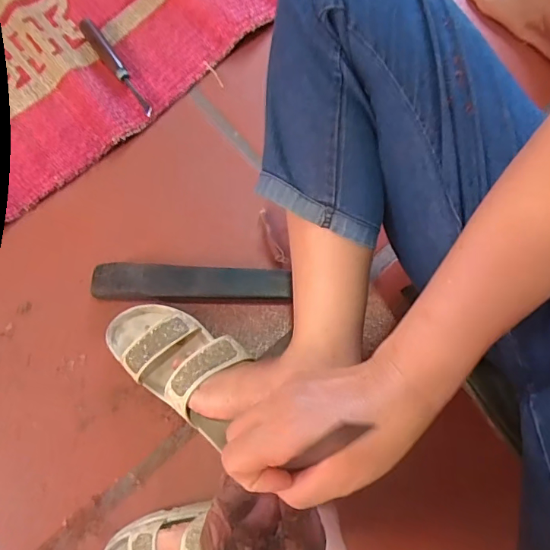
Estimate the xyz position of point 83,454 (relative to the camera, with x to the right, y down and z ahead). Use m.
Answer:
(-0.212, 0.199, 0.510)

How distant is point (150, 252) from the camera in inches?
22.54

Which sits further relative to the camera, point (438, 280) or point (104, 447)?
point (104, 447)

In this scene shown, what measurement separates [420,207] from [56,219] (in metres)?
0.440

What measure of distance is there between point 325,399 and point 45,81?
1.954ft

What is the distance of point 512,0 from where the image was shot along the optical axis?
1.971ft

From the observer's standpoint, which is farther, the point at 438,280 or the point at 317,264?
the point at 317,264

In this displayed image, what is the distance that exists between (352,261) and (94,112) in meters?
0.419

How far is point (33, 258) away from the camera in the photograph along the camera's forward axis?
0.564m

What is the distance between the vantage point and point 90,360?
53.4 centimetres

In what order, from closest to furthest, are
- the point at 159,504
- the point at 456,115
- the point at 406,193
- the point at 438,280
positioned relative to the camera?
1. the point at 438,280
2. the point at 456,115
3. the point at 406,193
4. the point at 159,504

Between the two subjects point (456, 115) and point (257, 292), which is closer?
point (456, 115)

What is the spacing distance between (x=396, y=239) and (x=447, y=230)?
60 mm

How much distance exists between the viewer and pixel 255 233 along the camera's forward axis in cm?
56.9

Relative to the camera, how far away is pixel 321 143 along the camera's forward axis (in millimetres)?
365

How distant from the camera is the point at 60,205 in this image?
1.896 feet

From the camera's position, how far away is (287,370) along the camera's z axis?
0.407 m

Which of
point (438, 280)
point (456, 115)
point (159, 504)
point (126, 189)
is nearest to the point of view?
point (438, 280)

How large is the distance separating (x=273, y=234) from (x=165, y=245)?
0.136 meters

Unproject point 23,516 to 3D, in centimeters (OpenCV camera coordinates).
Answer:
(-27.0, 25.9, 49.4)

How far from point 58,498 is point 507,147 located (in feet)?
1.806

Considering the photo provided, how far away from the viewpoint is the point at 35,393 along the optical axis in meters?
0.526

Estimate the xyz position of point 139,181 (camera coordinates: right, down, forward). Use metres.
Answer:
(-0.173, -0.118, 0.585)
